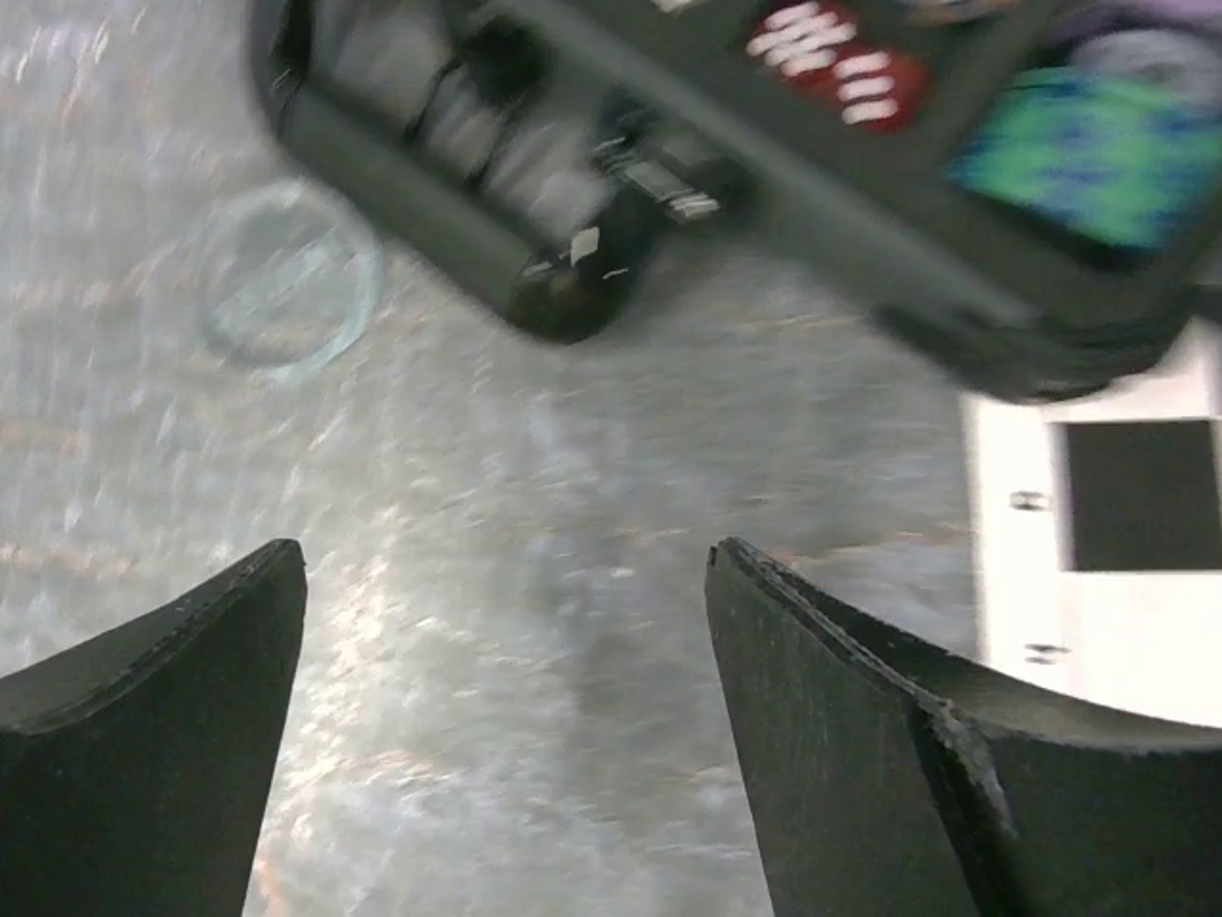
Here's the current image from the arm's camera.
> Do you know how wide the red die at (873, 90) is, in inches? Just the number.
0.8
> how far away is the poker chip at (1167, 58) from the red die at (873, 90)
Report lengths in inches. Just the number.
2.0
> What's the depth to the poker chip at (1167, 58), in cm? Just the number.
15.5
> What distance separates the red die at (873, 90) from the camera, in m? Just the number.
0.175
